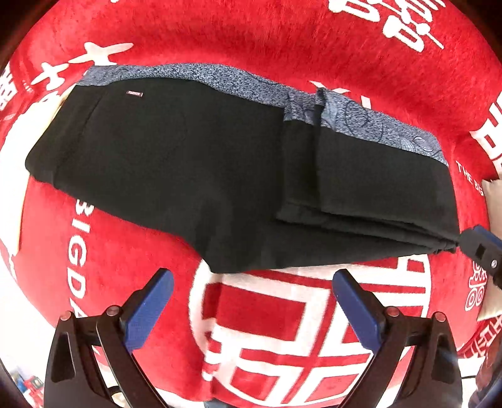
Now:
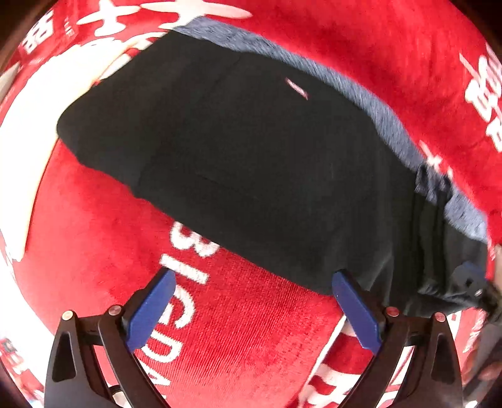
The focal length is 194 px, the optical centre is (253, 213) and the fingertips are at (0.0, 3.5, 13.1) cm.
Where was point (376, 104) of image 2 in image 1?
[200, 68]
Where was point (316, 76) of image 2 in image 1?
[152, 76]
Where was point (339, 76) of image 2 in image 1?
[166, 66]
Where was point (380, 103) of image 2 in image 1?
[207, 65]
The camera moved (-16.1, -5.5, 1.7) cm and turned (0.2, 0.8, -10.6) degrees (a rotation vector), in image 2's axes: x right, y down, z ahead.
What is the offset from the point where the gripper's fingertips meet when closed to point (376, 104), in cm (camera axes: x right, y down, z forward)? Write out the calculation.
Match in image 1: (200, 68)
Lens distortion: too large to triangulate
Depth by eye ≈ 15.2 cm
Right of the camera ≈ 13.1 cm
Down from the camera ≈ -11.6 cm
Offset = (right, down, depth) − fingertips = (13.1, -11.6, 15.2) − (0.0, 3.5, 13.1) = (13.1, -15.1, 2.1) cm
Between the fingers? no
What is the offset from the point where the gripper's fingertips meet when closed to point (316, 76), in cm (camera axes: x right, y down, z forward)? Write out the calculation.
Match in image 1: (152, 76)
Lens distortion: too large to triangulate
Depth by eye ≈ 15.6 cm
Right of the camera ≈ 6.5 cm
Down from the camera ≈ -14.1 cm
Offset = (right, down, depth) − fingertips = (6.5, -14.1, 15.6) − (0.0, 3.5, 13.1) = (6.5, -17.6, 2.5) cm
Between the fingers? no
